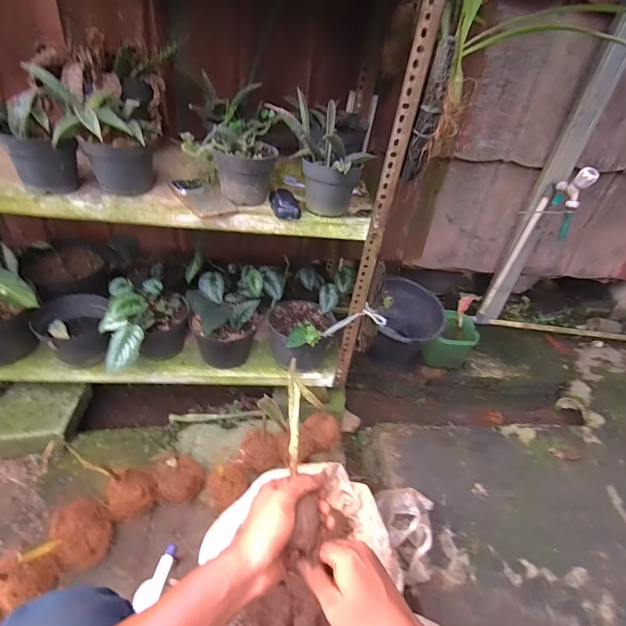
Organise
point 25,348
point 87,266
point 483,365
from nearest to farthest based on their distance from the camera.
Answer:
point 25,348, point 87,266, point 483,365

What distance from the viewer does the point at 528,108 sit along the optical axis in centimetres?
108.4

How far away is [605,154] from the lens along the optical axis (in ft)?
3.76

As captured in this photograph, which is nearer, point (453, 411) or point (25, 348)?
point (25, 348)

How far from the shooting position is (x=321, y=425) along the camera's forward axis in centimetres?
95.2

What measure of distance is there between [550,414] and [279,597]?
1143 mm

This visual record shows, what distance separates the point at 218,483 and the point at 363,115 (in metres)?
0.95

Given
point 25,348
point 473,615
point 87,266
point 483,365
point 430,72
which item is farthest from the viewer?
point 483,365

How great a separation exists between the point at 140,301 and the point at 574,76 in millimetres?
1305

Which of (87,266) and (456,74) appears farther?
(87,266)

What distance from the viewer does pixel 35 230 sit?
1066mm

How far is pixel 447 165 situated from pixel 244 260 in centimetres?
68.0

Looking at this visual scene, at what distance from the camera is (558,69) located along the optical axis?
3.368 feet

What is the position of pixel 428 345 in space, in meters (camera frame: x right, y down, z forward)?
(0.385, 0.106, 1.242)

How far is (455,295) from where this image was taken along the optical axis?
1.34 m

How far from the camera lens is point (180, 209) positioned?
709 millimetres

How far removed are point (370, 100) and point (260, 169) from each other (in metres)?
0.41

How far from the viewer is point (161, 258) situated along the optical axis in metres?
1.13

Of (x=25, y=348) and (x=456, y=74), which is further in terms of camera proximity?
(x=25, y=348)

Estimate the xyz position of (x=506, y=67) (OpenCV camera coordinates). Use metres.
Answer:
(0.540, -0.685, 1.043)

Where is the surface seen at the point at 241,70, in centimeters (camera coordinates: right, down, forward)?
(-19.5, -66.4, 102.3)

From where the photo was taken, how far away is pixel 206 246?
3.604 feet

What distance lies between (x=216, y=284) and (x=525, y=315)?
1297 mm
